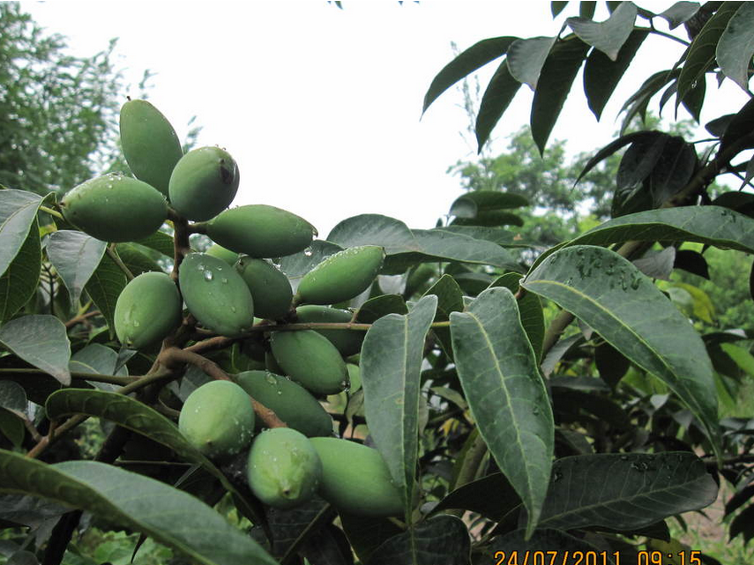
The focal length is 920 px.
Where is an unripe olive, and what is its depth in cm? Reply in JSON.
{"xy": [218, 419], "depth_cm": 31.7}
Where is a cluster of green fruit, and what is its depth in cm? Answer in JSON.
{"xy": [237, 308], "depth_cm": 35.2}
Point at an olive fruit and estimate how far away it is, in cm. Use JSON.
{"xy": [115, 208], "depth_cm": 33.8}
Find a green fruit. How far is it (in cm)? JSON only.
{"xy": [260, 231], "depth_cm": 36.5}
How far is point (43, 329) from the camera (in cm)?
37.6
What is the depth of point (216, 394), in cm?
32.3
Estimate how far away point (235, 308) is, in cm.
35.1
